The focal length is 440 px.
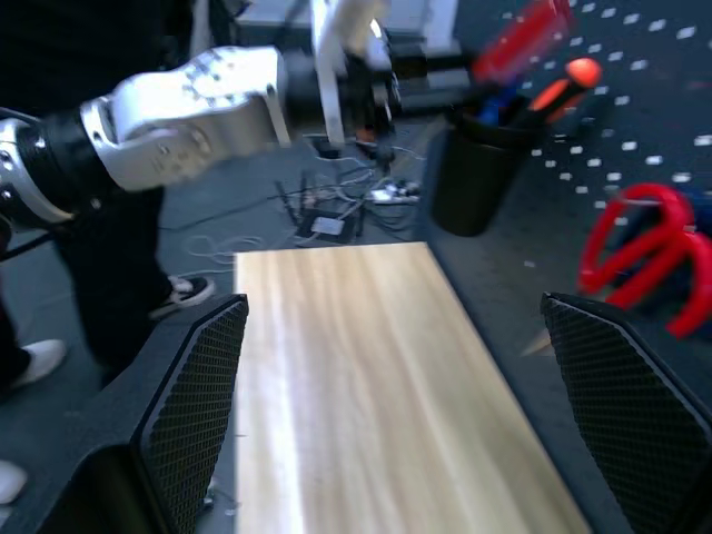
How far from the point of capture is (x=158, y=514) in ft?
0.205

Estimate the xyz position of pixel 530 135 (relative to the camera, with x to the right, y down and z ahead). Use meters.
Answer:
(0.128, -0.095, 0.314)

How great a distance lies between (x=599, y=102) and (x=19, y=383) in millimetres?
1464

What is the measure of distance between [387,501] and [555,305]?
32.9 cm

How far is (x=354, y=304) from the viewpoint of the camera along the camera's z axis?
1.846 ft

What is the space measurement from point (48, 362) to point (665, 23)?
148.9 centimetres

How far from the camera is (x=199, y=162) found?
11.00 inches

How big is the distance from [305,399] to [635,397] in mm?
399

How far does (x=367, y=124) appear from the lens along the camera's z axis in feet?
0.921

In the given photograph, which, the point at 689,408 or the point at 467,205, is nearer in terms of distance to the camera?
the point at 689,408

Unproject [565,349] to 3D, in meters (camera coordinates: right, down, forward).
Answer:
(0.047, 0.018, 0.097)

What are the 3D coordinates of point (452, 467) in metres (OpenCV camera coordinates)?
(0.091, 0.182, 0.397)

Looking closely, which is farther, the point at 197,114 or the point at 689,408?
the point at 197,114

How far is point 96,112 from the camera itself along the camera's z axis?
0.263 meters

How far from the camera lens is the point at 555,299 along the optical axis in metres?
0.103

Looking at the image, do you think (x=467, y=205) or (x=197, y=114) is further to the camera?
(x=467, y=205)

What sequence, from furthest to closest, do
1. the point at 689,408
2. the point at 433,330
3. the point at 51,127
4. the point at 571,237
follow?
the point at 433,330, the point at 571,237, the point at 51,127, the point at 689,408

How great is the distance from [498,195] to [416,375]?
22.0 cm

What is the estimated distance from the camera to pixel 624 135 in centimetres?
29.6

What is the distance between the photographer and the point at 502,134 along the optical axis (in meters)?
0.315

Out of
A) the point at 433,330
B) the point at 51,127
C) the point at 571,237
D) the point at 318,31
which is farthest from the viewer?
the point at 433,330

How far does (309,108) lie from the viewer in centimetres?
26.8

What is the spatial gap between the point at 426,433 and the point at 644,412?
1.247 feet
